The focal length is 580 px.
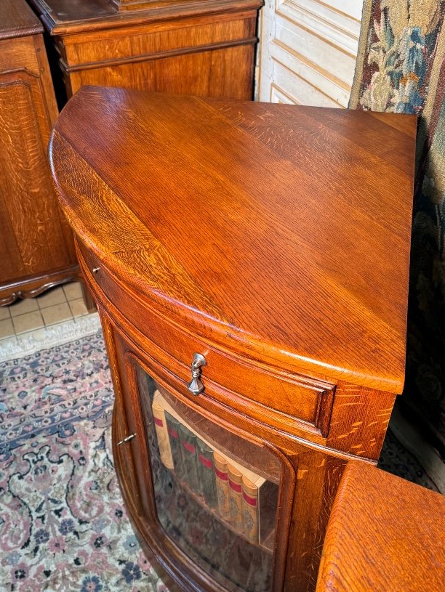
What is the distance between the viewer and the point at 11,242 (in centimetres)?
143

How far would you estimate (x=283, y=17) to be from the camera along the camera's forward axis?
1.06 metres

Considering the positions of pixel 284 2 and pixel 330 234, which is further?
pixel 284 2

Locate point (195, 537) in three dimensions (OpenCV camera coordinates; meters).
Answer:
(-0.04, 0.38, 0.92)

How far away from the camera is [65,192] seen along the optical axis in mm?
660

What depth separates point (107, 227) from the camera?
611mm

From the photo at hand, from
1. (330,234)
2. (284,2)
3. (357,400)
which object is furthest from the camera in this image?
(284,2)

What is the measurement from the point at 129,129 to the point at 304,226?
0.31m

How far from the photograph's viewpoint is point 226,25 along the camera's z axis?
1.15 metres

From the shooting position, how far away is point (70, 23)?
104cm

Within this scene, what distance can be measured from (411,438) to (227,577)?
0.41 meters

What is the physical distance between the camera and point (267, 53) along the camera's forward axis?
3.85 feet

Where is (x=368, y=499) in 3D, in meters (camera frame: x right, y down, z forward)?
(0.11, 0.16, 0.46)

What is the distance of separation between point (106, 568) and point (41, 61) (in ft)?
3.32

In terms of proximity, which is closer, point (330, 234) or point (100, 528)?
point (330, 234)

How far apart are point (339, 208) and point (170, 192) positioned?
0.62ft

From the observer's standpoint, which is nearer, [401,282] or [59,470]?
[401,282]

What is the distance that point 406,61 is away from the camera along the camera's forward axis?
30.8 inches

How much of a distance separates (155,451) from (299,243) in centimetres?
44

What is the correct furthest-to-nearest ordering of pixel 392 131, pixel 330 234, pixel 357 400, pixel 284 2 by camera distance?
1. pixel 284 2
2. pixel 392 131
3. pixel 330 234
4. pixel 357 400

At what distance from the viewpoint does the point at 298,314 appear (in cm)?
52

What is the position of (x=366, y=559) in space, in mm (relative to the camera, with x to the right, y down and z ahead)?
(103, 189, 425)

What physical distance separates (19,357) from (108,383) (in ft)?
0.86
